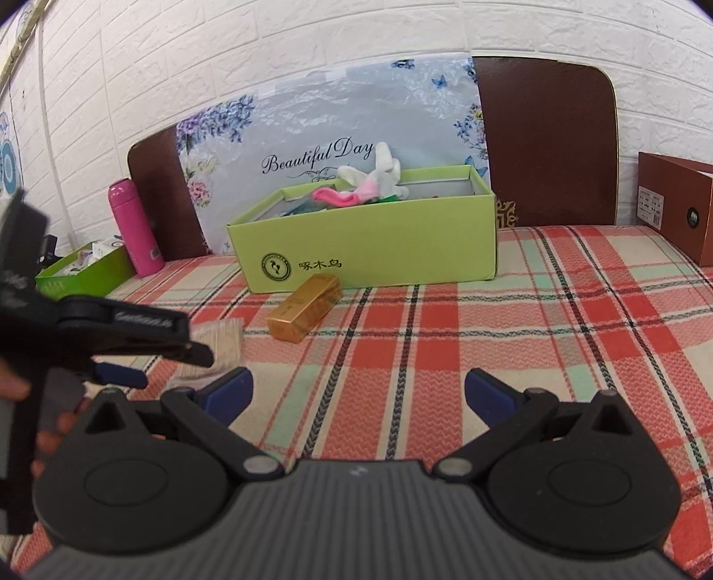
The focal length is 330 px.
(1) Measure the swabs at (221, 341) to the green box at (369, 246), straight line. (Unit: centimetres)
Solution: 17.2 cm
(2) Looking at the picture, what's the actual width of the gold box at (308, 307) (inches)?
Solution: 1.5 in
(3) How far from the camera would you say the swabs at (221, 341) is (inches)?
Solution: 11.8 in
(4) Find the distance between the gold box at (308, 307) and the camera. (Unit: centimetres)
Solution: 29.4 cm
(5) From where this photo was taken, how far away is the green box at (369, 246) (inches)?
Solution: 12.6 in
